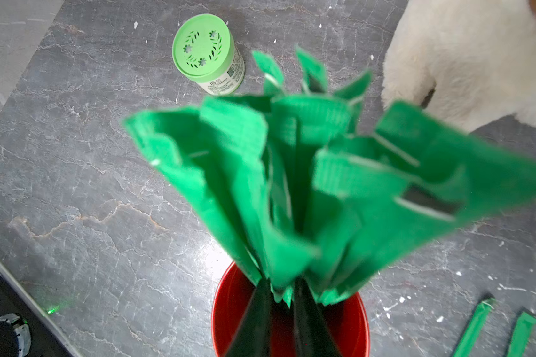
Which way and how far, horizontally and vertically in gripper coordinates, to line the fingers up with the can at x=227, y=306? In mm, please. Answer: 38 millimetres to the left; 53 millimetres down
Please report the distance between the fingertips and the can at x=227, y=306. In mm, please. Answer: 70 millimetres
